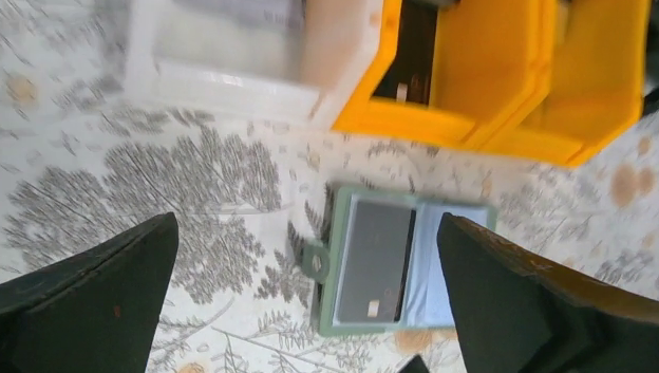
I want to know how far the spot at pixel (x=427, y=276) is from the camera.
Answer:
0.35 m
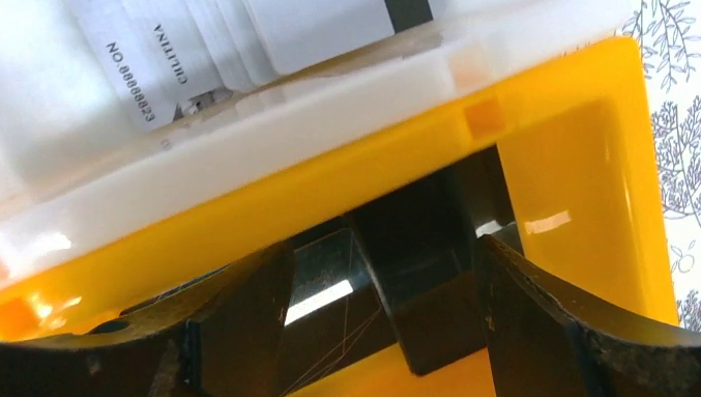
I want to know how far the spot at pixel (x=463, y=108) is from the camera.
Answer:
0.08 m
